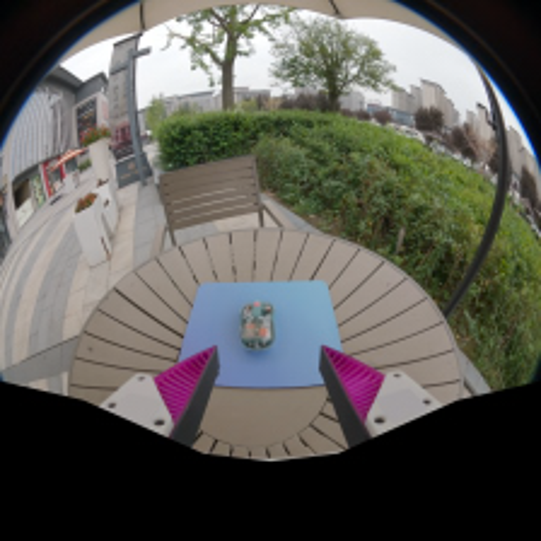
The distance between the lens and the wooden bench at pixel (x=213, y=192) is 941 millimeters.
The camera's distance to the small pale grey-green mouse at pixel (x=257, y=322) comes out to 322 millimeters.
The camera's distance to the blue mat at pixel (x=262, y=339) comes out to 302 millimeters.
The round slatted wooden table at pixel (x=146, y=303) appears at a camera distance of 391 millimeters.
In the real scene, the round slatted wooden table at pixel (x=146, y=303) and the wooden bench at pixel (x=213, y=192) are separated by 707 millimeters, point to point.
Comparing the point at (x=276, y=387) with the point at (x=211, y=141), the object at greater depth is the point at (x=211, y=141).
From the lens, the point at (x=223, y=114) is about 2613 millimeters away.
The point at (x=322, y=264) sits 476 millimeters from the camera.
